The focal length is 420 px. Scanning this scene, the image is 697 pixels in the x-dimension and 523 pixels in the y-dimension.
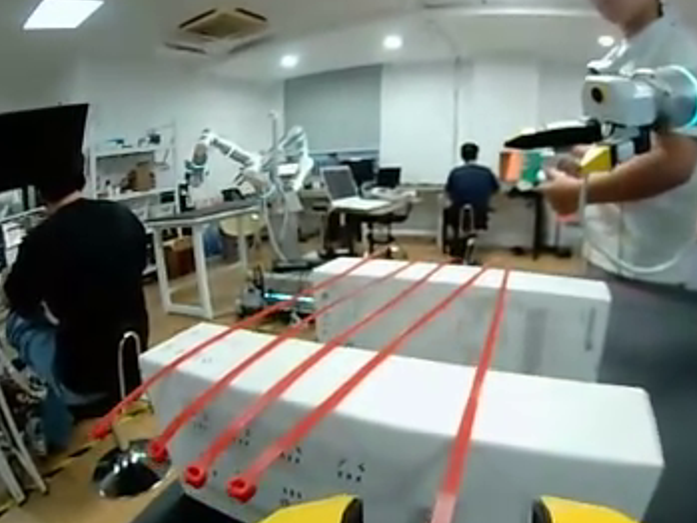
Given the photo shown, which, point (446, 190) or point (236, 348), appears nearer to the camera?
point (236, 348)

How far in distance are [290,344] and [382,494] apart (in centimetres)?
10.6

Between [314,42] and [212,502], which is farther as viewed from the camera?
[314,42]

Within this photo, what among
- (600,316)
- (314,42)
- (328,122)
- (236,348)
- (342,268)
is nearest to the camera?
(236,348)

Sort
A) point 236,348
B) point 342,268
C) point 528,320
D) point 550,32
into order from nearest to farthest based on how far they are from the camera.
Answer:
point 236,348
point 528,320
point 342,268
point 550,32

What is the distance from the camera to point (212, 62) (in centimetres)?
471.3

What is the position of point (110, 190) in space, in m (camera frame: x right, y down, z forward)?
(-2.607, -0.827, 4.025)

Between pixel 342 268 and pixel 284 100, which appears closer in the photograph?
pixel 342 268

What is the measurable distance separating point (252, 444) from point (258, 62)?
5.619 meters

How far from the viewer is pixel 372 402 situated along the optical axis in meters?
0.175

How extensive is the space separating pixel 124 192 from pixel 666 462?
4.940m

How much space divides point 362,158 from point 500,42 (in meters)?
2.430

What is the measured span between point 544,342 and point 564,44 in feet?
16.059

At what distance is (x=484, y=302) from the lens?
0.345m

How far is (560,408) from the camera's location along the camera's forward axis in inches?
6.01

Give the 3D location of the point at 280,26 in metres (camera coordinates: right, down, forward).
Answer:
(-0.860, -2.503, 4.021)

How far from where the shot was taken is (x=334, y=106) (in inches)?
228.91

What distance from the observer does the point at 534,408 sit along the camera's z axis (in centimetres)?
15.5

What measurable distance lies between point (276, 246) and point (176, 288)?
145.6cm

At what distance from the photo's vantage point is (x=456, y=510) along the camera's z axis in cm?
14.8

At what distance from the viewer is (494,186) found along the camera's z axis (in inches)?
156.36

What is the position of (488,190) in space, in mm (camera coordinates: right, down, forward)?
(1329, -715, 3932)

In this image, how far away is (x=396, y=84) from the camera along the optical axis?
5.322 metres
